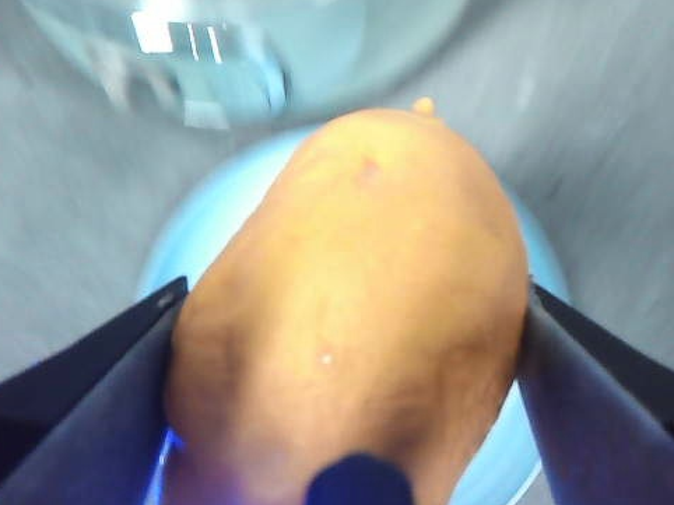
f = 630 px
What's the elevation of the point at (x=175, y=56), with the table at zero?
104 mm.

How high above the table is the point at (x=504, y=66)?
0 mm.

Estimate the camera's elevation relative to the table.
333 mm.

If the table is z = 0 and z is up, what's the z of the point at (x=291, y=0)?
129 mm.

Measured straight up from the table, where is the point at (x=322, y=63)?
79 mm.

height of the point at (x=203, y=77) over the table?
90 mm.

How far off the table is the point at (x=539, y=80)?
0 mm.

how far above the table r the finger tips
197 mm.

